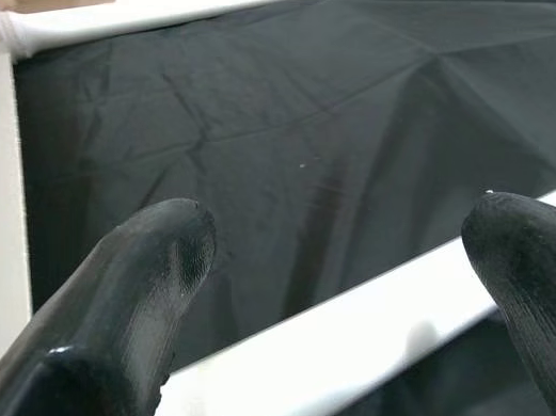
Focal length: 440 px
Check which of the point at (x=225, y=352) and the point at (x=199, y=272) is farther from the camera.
point at (x=225, y=352)
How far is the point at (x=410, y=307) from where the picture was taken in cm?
17.5
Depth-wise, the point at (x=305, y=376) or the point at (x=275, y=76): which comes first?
point at (x=305, y=376)
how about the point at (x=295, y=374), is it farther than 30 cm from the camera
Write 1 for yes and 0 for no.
0
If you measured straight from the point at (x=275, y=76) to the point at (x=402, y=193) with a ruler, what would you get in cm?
18.5
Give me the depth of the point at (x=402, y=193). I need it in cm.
23.9
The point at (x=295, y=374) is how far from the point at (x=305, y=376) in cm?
0.4
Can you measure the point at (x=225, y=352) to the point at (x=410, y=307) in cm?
7.5
